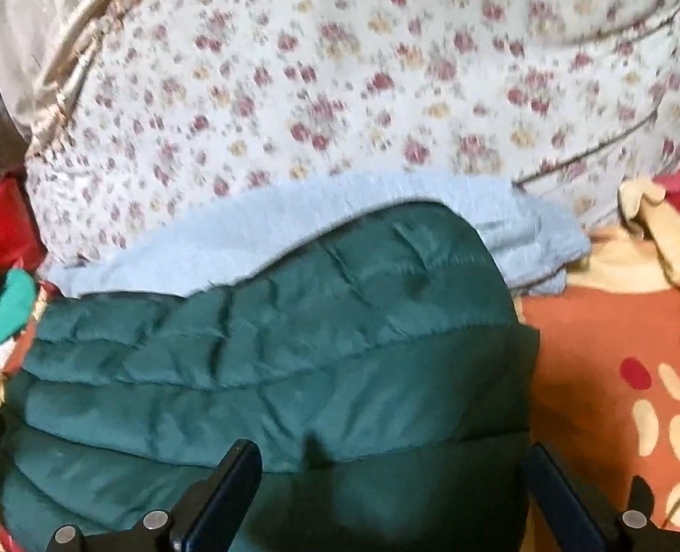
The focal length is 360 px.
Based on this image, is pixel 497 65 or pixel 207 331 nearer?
pixel 207 331

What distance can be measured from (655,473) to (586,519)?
0.17 metres

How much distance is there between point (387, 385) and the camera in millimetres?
134

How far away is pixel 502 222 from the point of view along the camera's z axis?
0.30 m

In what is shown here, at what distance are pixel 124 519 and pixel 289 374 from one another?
0.370 ft

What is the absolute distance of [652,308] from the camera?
0.783 ft

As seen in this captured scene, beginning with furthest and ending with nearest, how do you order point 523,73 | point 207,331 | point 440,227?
point 523,73 → point 207,331 → point 440,227

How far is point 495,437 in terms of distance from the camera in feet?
0.35

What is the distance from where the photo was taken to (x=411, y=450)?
0.11 metres

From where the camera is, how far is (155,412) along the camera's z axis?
162 mm

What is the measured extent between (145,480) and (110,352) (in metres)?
0.12

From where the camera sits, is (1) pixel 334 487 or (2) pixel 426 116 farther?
(2) pixel 426 116

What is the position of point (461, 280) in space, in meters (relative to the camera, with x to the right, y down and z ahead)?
(0.057, 0.001, 0.164)

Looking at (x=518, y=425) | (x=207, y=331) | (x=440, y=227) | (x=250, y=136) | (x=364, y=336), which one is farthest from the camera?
(x=250, y=136)

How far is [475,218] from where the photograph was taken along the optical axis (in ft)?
1.05

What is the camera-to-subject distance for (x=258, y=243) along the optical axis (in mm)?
415

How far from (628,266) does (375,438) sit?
1.066 ft

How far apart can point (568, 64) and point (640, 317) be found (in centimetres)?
32.4

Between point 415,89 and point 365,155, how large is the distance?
0.344 ft

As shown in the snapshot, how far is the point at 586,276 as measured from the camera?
0.29m

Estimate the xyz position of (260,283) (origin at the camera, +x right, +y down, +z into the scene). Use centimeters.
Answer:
(-5.2, 0.4, 23.4)

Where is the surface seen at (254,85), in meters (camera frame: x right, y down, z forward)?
(-0.122, -0.264, 0.437)

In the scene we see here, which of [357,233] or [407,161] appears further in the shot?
[407,161]
